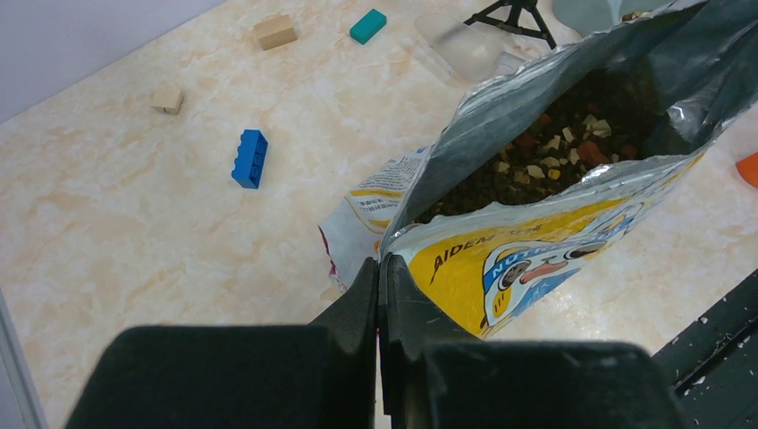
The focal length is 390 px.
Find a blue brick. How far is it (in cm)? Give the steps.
Position in the image: (254, 145)
Opposite edges: (243, 187), (256, 129)
Size in the image = √((256 - 243)² + (187 - 129)²) = 59 px
Actual size ≈ 7.0 cm
Distance = focal length × actual size / size in the image = 390 × 7.0 / 59 = 46.3 cm
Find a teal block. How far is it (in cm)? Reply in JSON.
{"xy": [372, 21], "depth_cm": 52.8}
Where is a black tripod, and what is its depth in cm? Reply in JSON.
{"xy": [509, 26], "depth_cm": 50.8}
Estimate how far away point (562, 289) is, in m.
0.42
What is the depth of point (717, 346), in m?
0.39
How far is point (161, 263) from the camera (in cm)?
44.8
